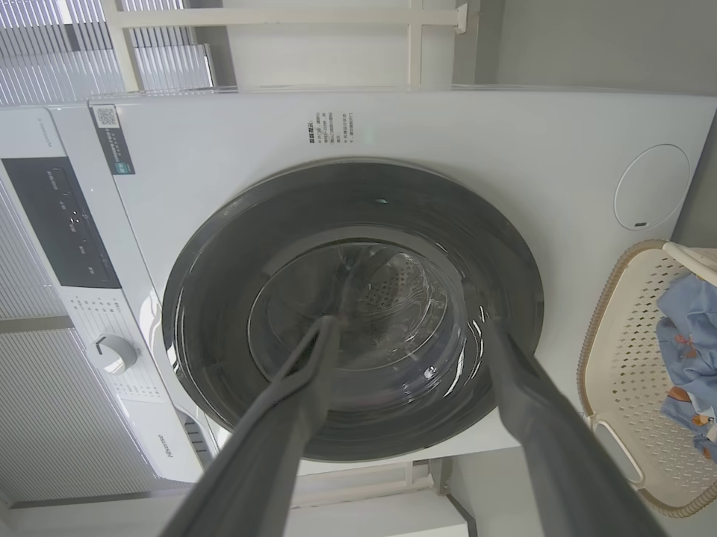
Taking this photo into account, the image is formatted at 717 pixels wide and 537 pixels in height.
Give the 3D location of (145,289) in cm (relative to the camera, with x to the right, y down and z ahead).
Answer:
(-25.7, 2.6, 47.2)

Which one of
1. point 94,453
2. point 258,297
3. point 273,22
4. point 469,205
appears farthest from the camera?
point 94,453

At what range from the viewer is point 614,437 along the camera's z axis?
0.454 meters

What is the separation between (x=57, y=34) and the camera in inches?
45.48

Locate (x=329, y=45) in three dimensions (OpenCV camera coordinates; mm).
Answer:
(-87, -696, 1205)

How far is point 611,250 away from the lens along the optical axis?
1.529 feet

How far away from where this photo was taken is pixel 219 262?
1.354ft

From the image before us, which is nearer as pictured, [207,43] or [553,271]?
[553,271]

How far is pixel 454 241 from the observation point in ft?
1.374

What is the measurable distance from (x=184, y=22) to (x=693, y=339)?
53.50 inches

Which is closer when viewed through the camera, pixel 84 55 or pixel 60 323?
pixel 84 55

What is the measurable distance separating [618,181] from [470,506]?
5.733ft

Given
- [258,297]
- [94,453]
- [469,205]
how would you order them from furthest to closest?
[94,453] > [258,297] > [469,205]

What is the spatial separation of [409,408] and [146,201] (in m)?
0.452

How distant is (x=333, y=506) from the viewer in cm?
207.2

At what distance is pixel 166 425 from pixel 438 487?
190.1 centimetres

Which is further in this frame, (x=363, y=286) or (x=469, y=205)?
(x=363, y=286)

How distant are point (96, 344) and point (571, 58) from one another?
963 mm

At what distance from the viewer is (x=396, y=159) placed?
0.408 m

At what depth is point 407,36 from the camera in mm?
1188

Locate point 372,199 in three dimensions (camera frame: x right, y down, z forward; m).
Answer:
(0.014, -0.071, 0.385)

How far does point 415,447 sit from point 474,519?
4.575 feet

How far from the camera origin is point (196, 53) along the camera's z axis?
1.212 metres
